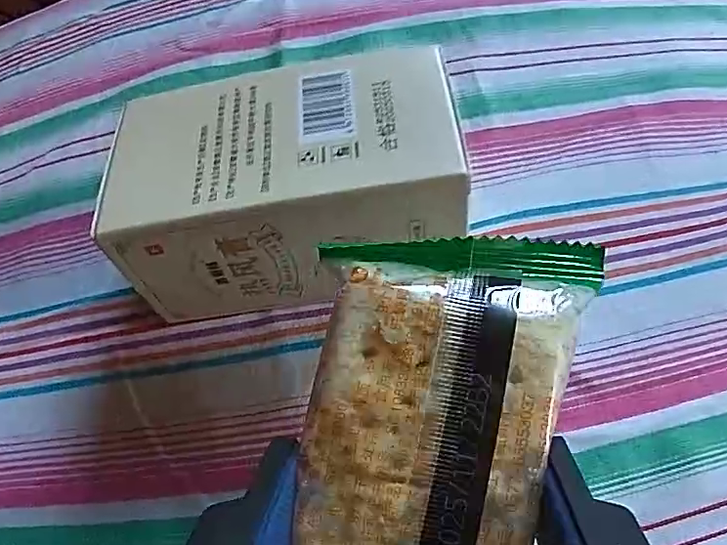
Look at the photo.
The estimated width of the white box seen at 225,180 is 69 millimeters.
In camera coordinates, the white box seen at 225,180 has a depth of 144 millimeters.
